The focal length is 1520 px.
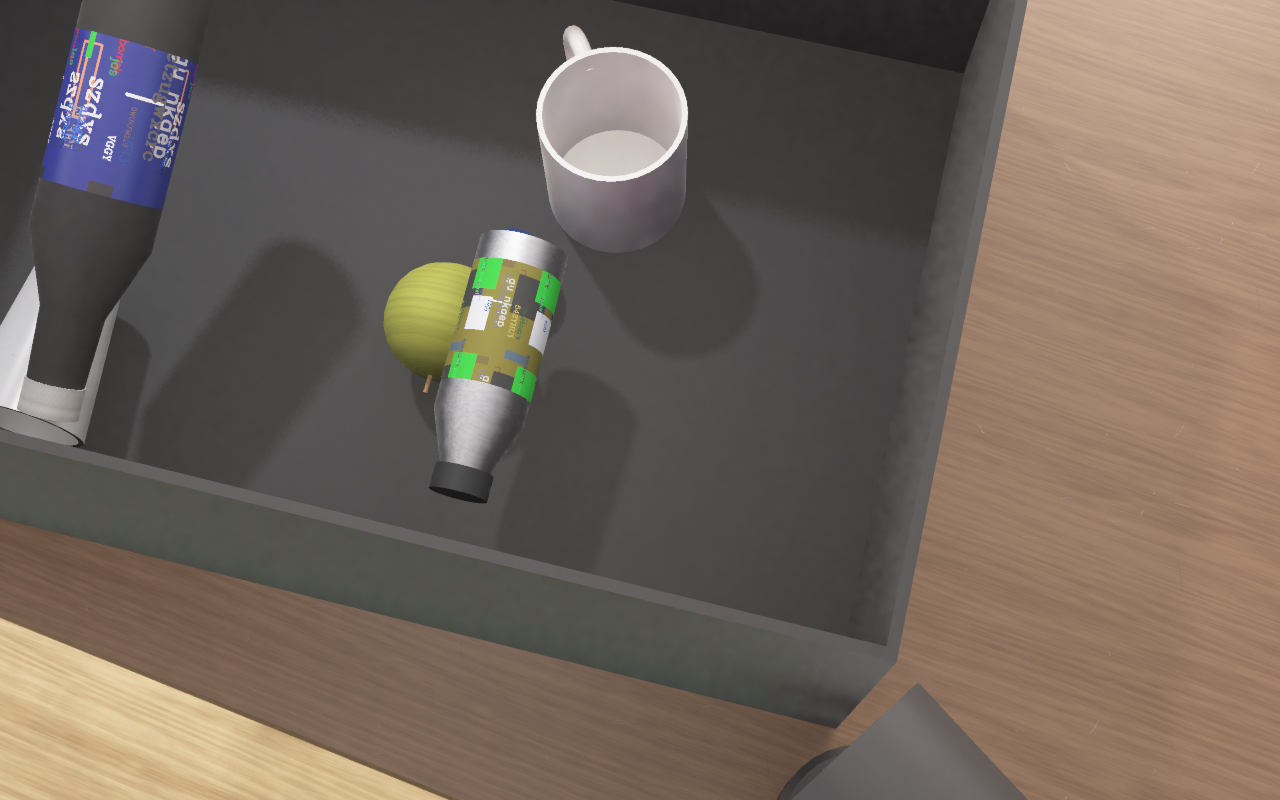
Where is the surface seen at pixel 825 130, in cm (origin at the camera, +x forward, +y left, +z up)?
(89.5, -10.9, 15.9)

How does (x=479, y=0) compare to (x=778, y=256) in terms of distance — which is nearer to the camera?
(x=778, y=256)

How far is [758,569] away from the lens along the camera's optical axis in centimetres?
81.1

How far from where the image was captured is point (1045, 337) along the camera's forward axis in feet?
2.801

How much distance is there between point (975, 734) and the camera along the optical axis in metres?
0.784

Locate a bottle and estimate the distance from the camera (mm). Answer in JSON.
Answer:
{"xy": [494, 359], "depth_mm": 749}

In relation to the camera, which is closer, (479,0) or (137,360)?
(137,360)

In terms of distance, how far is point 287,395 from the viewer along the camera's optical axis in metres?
0.847

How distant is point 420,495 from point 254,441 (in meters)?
0.099

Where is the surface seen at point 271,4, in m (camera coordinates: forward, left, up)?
(0.929, 0.226, 0.242)

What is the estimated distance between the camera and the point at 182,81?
75.0 centimetres

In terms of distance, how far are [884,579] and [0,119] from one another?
602 millimetres

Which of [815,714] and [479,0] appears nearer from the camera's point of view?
[815,714]

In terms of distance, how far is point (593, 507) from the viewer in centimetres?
82.3

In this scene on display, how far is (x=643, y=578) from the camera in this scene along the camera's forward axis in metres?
0.810

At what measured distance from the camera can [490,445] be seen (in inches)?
29.49

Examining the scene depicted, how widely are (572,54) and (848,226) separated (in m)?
0.186

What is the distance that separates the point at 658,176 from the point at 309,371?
226mm
